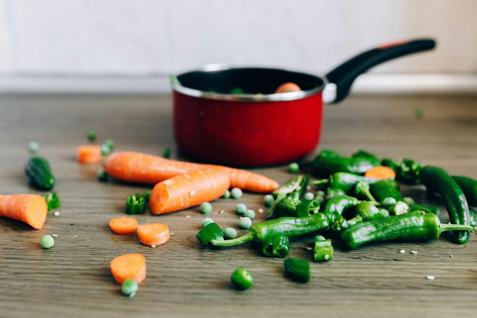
Operator: What's the distance to the green pepper located at (280, 228) from the camera position?
Robot: 56.3 cm
Operator: Depth of the spot at (356, 190) from the viewer?
Robot: 63.2 cm
Operator: Say the depth of the orange carrot located at (176, 167).
Robot: 67.1 cm
Operator: Can you measure the round carrot slice located at (128, 267) to the bright green pepper located at (39, 173)?
Robot: 19.0 cm
